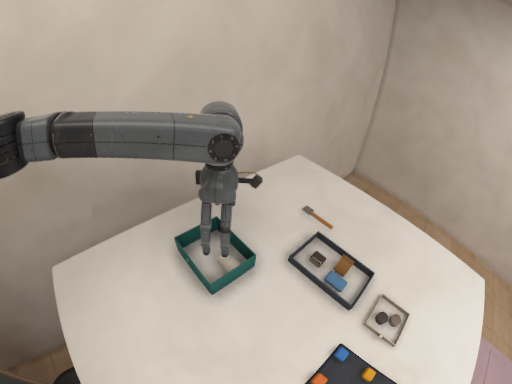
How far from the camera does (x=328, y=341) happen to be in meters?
0.373

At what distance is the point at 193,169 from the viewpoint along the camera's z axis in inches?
32.05

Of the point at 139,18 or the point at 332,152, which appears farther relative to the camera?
the point at 332,152

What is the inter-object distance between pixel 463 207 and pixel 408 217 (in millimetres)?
717

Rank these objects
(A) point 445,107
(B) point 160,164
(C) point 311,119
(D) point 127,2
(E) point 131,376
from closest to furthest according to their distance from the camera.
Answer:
(E) point 131,376 → (D) point 127,2 → (B) point 160,164 → (C) point 311,119 → (A) point 445,107

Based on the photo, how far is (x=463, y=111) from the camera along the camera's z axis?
3.956ft

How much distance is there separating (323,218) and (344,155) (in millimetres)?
1523

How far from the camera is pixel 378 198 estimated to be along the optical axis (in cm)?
210.1

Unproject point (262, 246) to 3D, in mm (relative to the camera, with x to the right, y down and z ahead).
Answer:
(19, 156, 585)

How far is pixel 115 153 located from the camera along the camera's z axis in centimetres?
25.9

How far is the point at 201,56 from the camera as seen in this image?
0.572 meters

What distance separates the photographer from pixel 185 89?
0.607 m

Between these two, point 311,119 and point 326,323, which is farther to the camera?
point 311,119

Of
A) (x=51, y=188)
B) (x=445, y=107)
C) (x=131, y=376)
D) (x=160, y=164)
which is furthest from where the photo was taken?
(x=445, y=107)

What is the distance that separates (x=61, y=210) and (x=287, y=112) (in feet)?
3.554

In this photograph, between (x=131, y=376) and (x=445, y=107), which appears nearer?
(x=131, y=376)

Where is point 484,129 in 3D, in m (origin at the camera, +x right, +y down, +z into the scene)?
(2.209, -0.604, 1.077)

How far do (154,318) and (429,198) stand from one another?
264.2 centimetres

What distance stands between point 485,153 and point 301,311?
7.776ft

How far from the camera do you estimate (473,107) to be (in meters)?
1.100

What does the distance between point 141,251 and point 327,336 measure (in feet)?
1.753

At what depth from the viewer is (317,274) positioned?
1.710 ft

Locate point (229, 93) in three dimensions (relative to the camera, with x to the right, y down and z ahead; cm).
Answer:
(-10.1, -37.6, 73.4)
